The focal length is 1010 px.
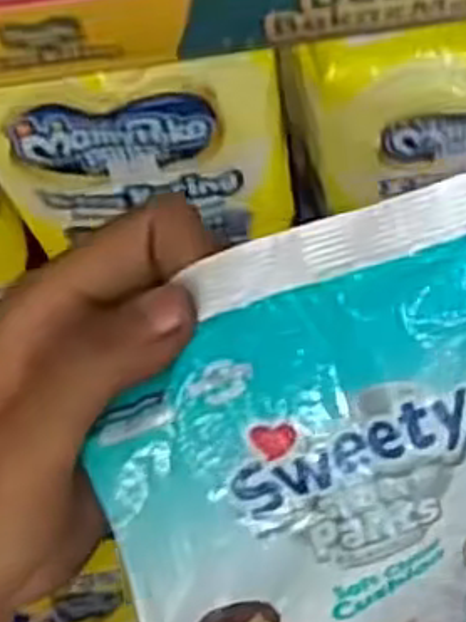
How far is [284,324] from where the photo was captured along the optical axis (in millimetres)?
246

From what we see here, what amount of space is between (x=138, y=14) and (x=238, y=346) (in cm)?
16.0

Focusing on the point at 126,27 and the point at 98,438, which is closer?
the point at 98,438

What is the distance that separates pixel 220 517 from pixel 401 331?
0.065m

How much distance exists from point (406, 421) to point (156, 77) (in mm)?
219

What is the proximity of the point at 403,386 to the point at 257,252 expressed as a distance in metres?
0.048

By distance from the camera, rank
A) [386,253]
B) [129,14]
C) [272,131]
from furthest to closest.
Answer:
1. [272,131]
2. [129,14]
3. [386,253]

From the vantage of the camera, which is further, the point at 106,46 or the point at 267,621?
the point at 106,46

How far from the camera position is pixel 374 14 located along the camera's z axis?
14.56 inches

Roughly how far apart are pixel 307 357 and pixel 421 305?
3.0 centimetres

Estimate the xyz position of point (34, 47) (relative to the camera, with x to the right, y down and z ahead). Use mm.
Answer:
(-66, -88, 371)

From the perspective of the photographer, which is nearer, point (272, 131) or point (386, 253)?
point (386, 253)

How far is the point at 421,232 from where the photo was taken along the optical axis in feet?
0.789

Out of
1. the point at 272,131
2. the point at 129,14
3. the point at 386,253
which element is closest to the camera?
the point at 386,253

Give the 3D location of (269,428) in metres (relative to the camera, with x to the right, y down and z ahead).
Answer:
(0.009, 0.029, 0.250)

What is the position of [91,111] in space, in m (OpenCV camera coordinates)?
(-0.055, -0.078, 0.430)

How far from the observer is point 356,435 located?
0.824 feet

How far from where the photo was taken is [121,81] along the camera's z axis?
16.63 inches

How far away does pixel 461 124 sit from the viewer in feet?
1.496

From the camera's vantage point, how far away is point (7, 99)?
42.9 centimetres

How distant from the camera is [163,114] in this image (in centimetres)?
43.9

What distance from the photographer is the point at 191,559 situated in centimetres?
25.1

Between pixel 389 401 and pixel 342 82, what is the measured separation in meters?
0.207
